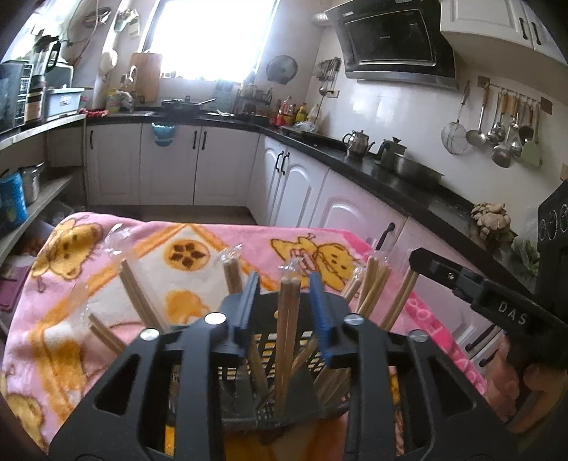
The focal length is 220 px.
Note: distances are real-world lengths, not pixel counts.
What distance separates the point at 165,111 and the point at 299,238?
133.2cm

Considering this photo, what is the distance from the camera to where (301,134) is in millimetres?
1085

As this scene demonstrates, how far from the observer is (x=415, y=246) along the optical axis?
1.611ft

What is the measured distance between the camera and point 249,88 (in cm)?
162.1

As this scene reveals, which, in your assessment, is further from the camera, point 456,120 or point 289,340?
point 456,120

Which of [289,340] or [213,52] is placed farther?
[213,52]

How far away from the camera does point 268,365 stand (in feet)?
0.574

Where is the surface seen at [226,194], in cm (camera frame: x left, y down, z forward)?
(42.5, -23.2, 157.9)

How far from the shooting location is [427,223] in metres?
0.448

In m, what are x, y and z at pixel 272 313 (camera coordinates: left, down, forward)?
(0.008, 0.064, 0.151)

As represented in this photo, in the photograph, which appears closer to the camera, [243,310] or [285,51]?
[243,310]

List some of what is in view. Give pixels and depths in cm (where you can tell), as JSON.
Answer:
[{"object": "basket", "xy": [263, 358]}, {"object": "black countertop", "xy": [408, 181]}, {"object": "bright window", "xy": [209, 35]}, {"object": "metal kettle", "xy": [357, 142], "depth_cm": 97.8}]

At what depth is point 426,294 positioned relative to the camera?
44.6 cm

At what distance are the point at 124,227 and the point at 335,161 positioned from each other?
0.682 meters

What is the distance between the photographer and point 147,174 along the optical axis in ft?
4.085

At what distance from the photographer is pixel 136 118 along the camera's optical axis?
1.027m

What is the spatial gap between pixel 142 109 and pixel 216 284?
1793 mm

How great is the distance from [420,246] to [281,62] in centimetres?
196.2
